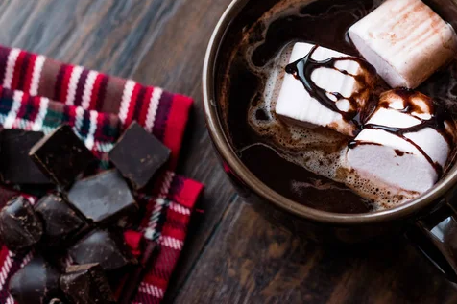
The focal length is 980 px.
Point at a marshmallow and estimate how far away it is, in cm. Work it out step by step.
Location: (404, 40)
Opposite edges: (352, 25), (456, 55)
Size in pixels = √((456 - 352)² + (55 - 25)²) = 108 px
True size ≈ 3.5 cm
Depth = focal length · true size / size in pixels = 980 · 3.5 / 108 = 31.8 cm
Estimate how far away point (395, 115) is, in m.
0.308
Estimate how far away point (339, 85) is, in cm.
31.6
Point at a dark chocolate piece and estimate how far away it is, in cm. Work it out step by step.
Location: (103, 197)
Opposite edges: (68, 193), (135, 200)
Size in pixels = √((135 - 68)² + (200 - 193)²) = 67 px
True size ≈ 2.6 cm
Depth = focal length · true size / size in pixels = 980 · 2.6 / 67 = 38.0 cm
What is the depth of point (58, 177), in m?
0.368
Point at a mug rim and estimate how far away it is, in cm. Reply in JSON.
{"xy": [285, 200], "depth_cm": 29.4}
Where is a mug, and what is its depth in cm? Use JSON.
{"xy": [413, 213], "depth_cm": 29.2}
